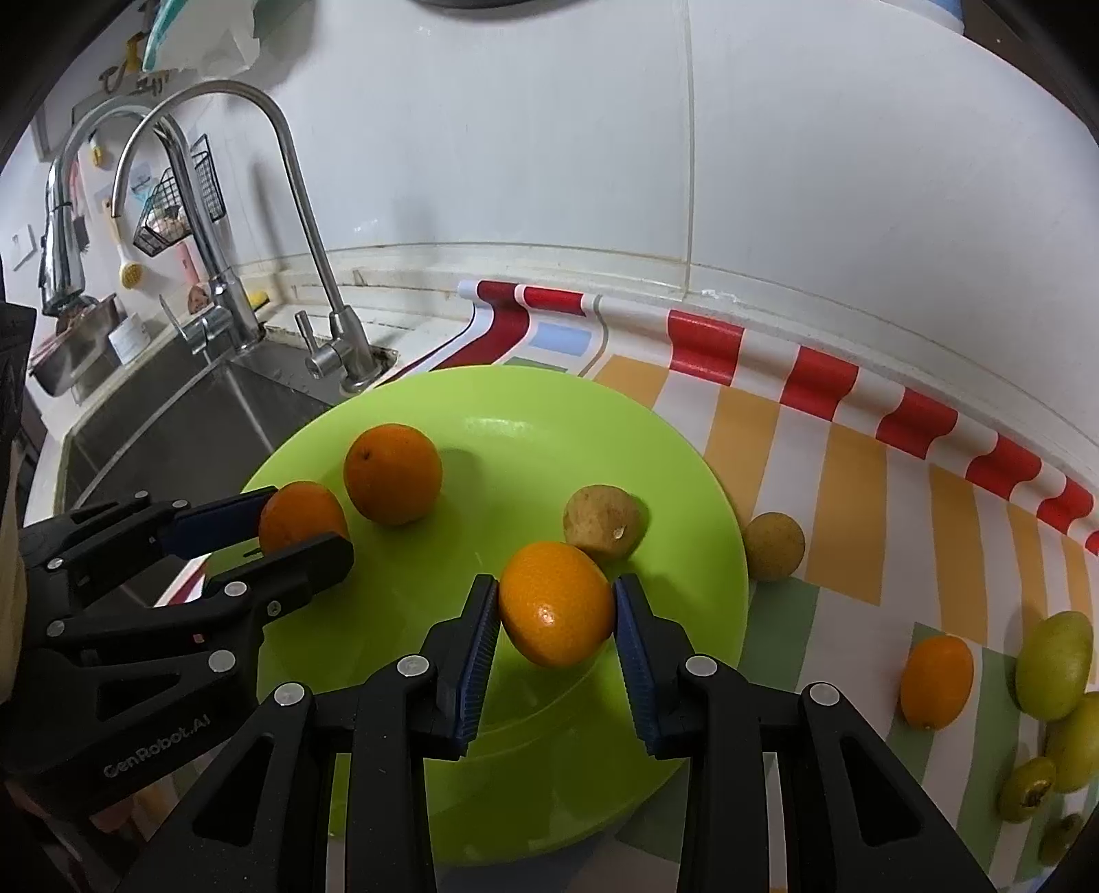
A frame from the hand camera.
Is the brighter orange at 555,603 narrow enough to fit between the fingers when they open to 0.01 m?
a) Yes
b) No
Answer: b
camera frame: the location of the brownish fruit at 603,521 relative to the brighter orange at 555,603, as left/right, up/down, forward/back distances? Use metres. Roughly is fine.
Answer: Right by 0.02 m / up by 0.02 m / forward by 0.04 m
